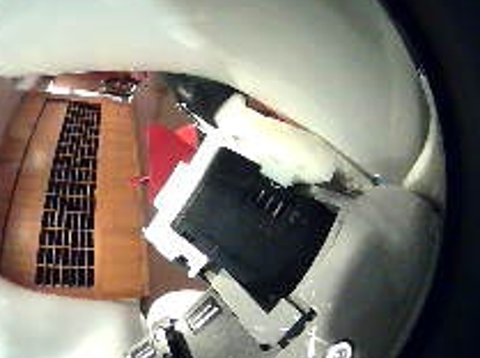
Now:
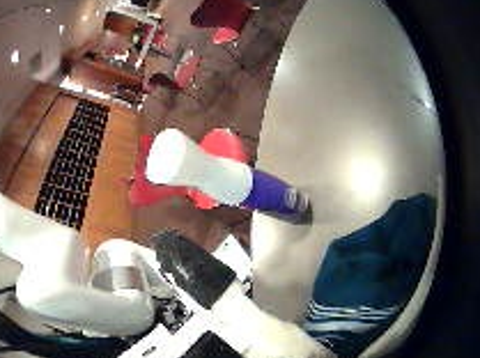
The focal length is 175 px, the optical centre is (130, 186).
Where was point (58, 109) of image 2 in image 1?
[48, 115]
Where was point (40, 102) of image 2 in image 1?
[28, 111]
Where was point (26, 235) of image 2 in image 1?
[50, 350]
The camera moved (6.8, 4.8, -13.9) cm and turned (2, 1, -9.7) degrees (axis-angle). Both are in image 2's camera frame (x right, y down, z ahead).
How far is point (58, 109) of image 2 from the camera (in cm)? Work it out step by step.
In image 1: (48, 115)
Lens distortion: too large to triangulate
Estimated depth ≈ 380.3 cm
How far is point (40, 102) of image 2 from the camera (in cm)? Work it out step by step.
In image 1: (28, 111)
Lens distortion: too large to triangulate
Estimated depth ≈ 369.6 cm
